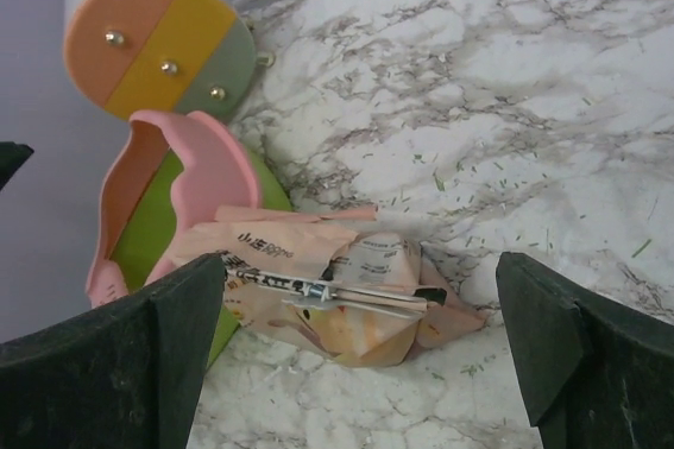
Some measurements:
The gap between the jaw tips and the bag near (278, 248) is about 0.30 m.
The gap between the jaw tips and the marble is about 0.35 m.
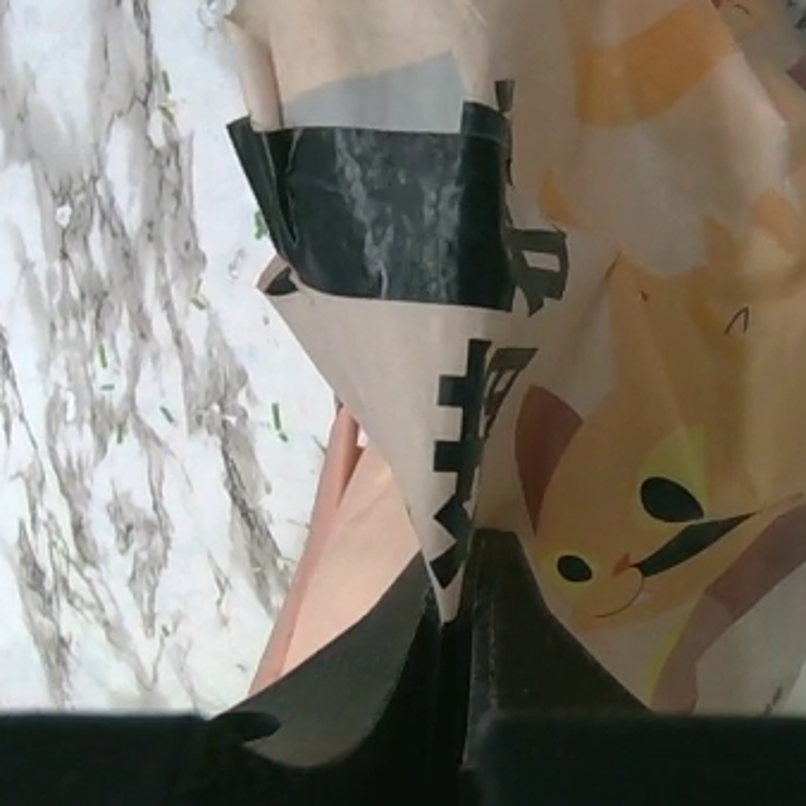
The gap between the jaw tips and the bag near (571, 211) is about 0.06 m.
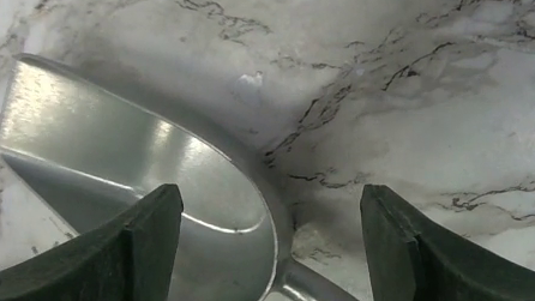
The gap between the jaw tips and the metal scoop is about 0.11 m.
